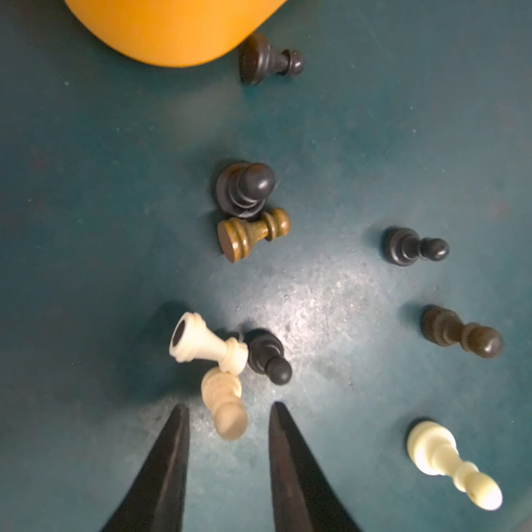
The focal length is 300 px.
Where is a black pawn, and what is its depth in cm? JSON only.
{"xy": [268, 357], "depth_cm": 11.2}
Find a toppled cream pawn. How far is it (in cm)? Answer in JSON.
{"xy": [223, 404], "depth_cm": 10.2}
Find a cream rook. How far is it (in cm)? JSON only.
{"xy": [204, 342], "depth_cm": 10.7}
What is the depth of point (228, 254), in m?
0.111
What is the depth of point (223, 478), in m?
0.124
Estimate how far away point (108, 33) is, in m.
0.093
